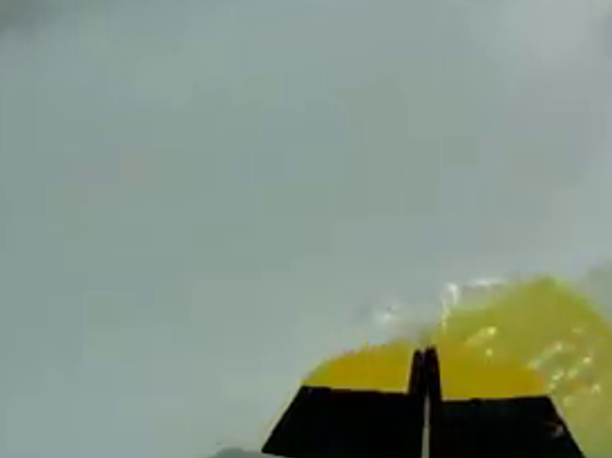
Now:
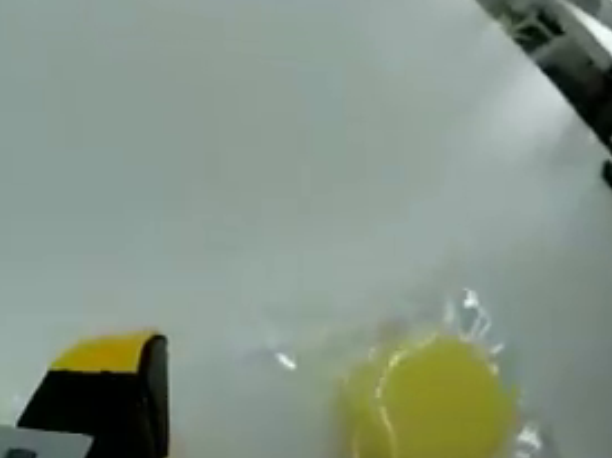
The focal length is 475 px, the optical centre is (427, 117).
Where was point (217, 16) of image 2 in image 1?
[456, 31]
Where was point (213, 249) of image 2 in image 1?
[549, 190]
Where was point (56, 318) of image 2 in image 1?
[463, 259]
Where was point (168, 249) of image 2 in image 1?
[520, 195]
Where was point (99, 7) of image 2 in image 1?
[365, 36]
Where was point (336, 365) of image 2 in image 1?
out of view
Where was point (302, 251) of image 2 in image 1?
[605, 184]
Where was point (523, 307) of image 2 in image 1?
out of view
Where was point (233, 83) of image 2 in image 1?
[498, 77]
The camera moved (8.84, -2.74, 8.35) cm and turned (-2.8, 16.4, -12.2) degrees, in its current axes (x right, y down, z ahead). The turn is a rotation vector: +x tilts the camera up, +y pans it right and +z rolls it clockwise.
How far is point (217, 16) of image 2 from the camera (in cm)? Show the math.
Same point in image 1: (456, 31)
Lens distortion: too large to triangulate
Depth ≈ 34.4 cm
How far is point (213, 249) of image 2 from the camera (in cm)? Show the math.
Same point in image 1: (549, 190)
Lens distortion: too large to triangulate
Depth ≈ 21.0 cm
